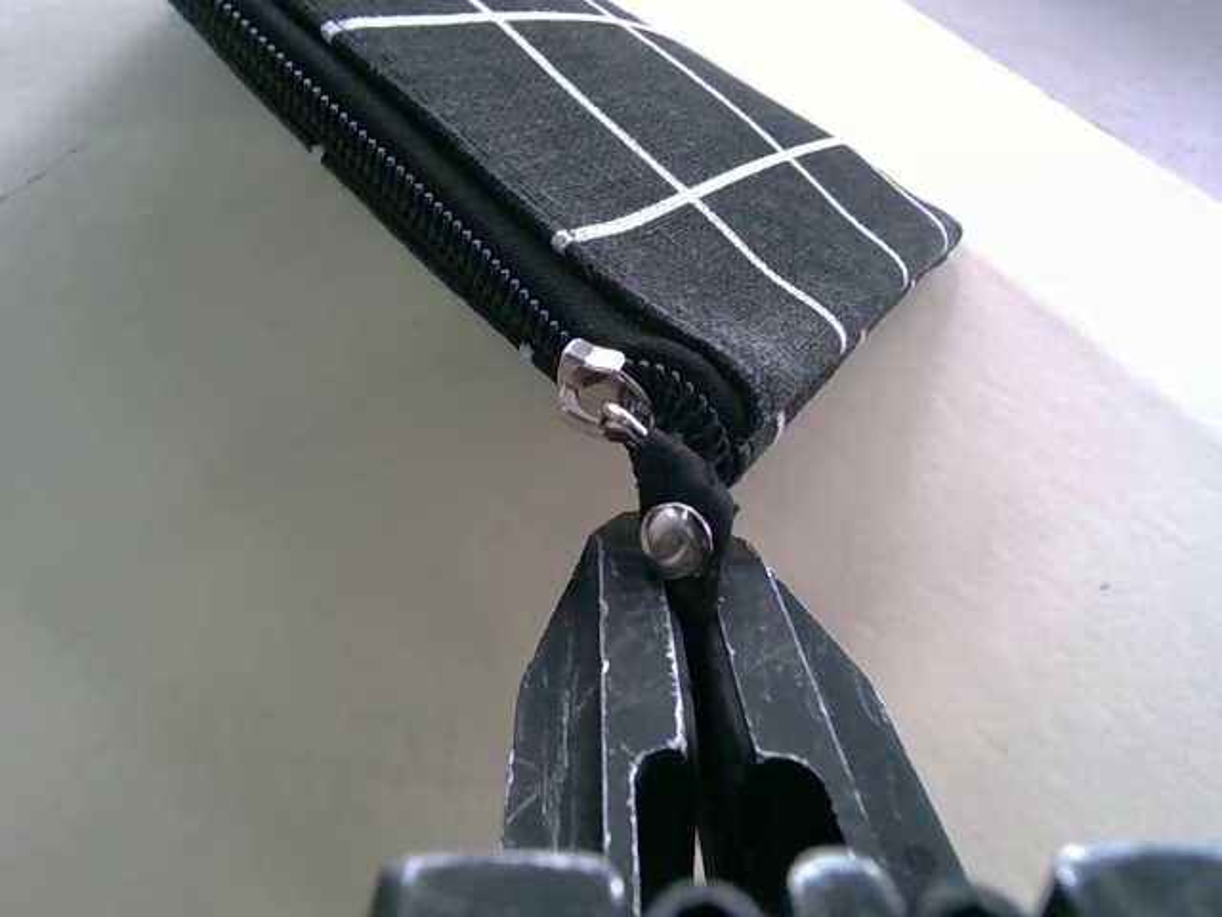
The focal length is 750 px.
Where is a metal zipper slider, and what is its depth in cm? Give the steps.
Position in the image: (604, 402)
Edges: (557, 377), (651, 410)
Span in pixels = sqrt((651 - 557)^2 + (410 - 377)^2) = 100 px
Actual span: about 1.2 cm
Depth = focal length * actual span / span in pixels = 750 * 1.2 / 100 = 9.0 cm
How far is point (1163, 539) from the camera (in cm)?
15.4
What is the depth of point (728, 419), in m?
0.092
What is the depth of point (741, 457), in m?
0.093
